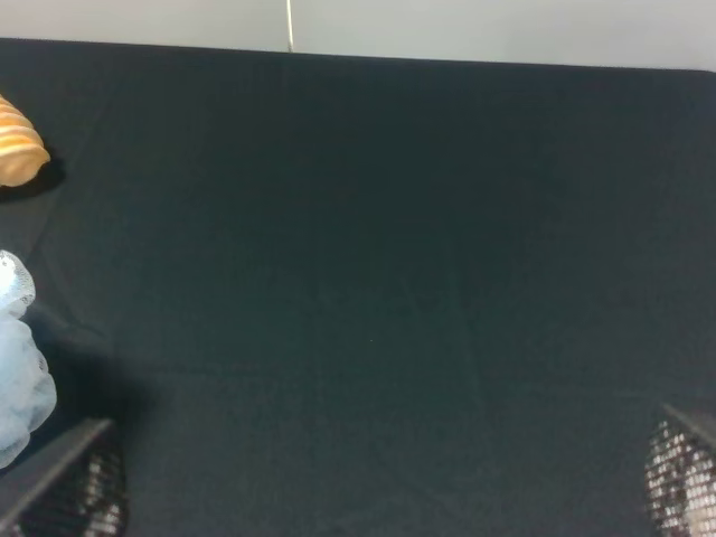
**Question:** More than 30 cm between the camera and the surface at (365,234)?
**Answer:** yes

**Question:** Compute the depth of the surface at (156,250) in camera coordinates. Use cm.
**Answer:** ~46.4 cm

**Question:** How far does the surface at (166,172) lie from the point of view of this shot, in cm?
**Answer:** ~51.2 cm

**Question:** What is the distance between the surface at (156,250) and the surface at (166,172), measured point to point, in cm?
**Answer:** ~7.6 cm

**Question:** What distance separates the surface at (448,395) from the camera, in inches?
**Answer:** ~16.1 in

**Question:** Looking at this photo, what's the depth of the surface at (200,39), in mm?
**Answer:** ~610 mm

